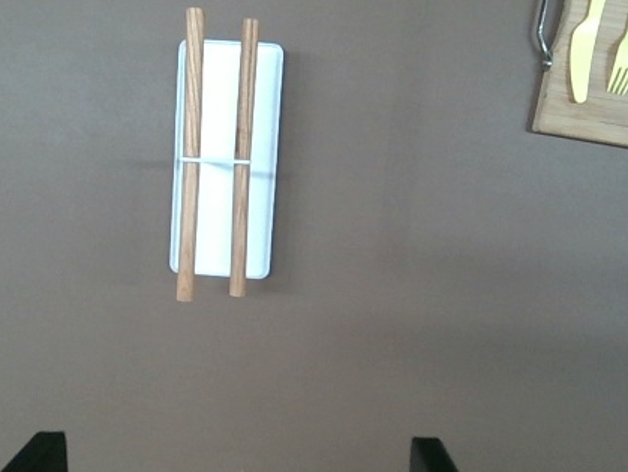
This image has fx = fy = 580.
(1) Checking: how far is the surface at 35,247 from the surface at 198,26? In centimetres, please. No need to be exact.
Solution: 31 cm
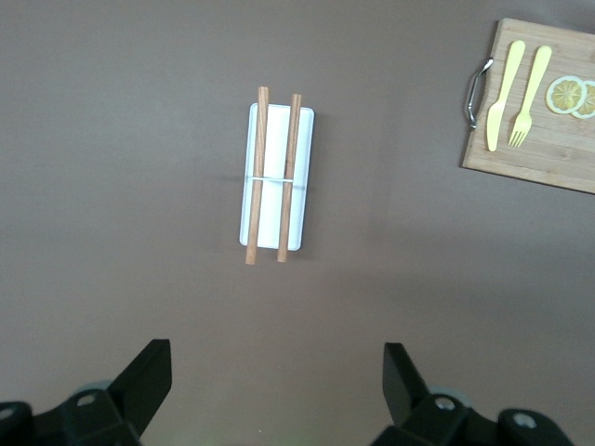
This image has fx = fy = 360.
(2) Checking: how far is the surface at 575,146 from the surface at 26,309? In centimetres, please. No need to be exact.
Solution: 100 cm
